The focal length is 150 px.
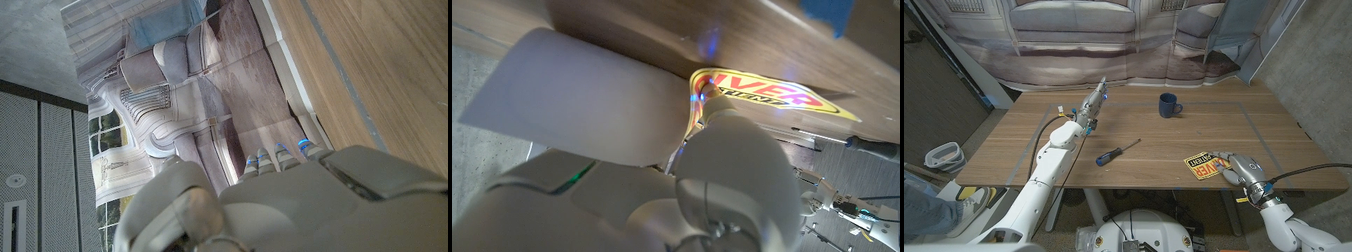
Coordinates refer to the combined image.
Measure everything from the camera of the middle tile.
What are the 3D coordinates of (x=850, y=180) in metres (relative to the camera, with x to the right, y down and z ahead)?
(1.787, 0.471, 1.568)

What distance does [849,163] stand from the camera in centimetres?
159.1

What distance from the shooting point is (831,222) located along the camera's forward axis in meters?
1.650

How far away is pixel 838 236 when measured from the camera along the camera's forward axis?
5.213 ft

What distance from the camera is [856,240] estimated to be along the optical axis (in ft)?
4.838

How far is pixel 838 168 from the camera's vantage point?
1.654 metres

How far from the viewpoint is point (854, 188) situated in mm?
1535

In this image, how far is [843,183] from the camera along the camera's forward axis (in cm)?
160.2

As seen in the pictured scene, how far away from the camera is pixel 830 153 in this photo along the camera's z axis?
171.2 centimetres

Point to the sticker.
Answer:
(770, 94)
